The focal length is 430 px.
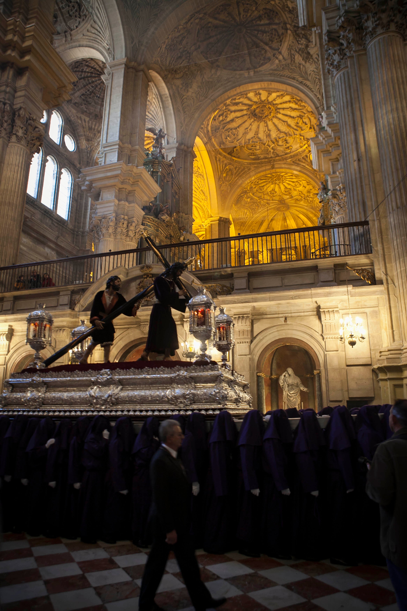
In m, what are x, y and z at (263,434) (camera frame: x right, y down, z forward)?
(0.52, 1.12, 3.71)

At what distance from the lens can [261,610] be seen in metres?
2.52

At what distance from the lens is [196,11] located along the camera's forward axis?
18703 millimetres

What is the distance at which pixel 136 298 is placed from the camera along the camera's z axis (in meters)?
5.34

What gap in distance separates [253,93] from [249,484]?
22.6 meters

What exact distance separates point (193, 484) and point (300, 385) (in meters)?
6.12

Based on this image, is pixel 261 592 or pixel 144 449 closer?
pixel 261 592

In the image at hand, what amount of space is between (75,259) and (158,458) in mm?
10245

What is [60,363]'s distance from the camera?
1104cm

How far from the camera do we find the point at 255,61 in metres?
20.6

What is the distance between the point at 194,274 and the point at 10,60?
9.94m

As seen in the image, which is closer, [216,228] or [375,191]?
[375,191]

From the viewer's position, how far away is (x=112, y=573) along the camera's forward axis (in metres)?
3.11

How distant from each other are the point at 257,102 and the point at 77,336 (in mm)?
20519

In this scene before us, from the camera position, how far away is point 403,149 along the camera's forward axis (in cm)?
899

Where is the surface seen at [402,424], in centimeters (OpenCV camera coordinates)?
(108, 64, 232)

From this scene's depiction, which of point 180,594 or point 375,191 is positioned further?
point 375,191

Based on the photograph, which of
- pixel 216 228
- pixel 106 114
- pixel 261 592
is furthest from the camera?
pixel 216 228

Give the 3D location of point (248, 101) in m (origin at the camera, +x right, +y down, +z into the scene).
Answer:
(2.39, -10.82, 22.73)

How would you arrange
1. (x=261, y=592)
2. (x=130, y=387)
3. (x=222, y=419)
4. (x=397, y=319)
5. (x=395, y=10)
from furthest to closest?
(x=395, y=10) > (x=397, y=319) > (x=130, y=387) > (x=222, y=419) > (x=261, y=592)

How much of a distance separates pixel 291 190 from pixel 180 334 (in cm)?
2217

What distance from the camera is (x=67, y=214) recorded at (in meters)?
24.2

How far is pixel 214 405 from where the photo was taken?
427cm
